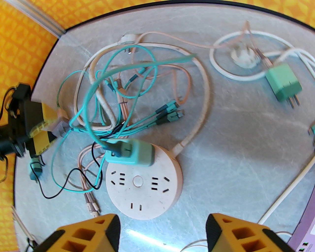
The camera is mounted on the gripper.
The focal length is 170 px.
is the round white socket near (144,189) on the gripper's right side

no

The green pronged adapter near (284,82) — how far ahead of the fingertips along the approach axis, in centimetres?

11 cm forward.

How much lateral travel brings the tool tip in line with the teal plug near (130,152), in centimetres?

It comes to 3 cm to the left.

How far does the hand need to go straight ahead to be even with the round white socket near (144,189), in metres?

Around 0.08 m to go.

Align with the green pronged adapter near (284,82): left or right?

Right, I think.

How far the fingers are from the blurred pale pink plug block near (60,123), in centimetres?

It's 29 cm.

